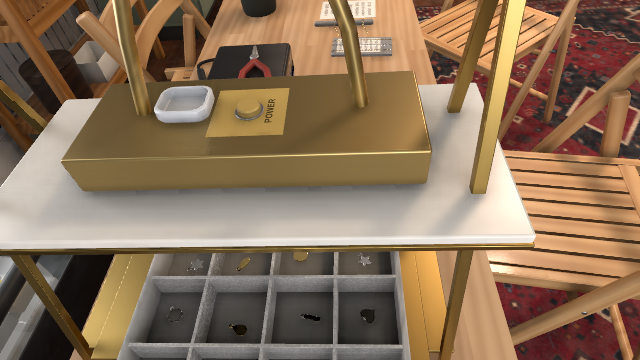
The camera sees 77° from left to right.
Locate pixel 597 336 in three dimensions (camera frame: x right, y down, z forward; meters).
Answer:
(0.762, 0.430, 1.106)

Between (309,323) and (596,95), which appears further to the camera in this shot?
(596,95)

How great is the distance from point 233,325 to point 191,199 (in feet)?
0.522

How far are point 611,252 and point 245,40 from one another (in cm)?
83.0

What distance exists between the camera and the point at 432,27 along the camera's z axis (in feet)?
4.563

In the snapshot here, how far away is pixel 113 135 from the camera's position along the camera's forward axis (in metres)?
0.264

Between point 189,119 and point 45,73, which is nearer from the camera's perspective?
point 189,119

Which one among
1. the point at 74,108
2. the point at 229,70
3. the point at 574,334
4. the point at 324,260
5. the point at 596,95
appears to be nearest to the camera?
the point at 74,108

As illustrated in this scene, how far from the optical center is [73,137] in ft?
1.032

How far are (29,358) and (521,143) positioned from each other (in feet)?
5.497

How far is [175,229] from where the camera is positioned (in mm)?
246

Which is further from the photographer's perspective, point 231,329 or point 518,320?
point 518,320

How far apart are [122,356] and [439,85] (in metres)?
0.338

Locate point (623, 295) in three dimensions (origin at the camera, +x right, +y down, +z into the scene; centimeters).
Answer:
(49.2, 18.7, 65.2)

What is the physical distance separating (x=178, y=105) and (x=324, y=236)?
5.40 inches

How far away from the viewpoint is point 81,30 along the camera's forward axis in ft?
7.184

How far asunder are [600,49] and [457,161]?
2306 mm

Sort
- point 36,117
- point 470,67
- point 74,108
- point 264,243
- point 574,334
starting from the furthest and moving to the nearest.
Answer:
point 574,334 > point 74,108 > point 36,117 > point 470,67 > point 264,243

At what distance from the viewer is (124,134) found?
10.41 inches

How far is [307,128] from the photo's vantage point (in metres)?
0.255

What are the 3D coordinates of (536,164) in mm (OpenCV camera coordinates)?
(500, -36, 930)

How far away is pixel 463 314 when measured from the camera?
41.3 cm

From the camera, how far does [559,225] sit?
814 mm
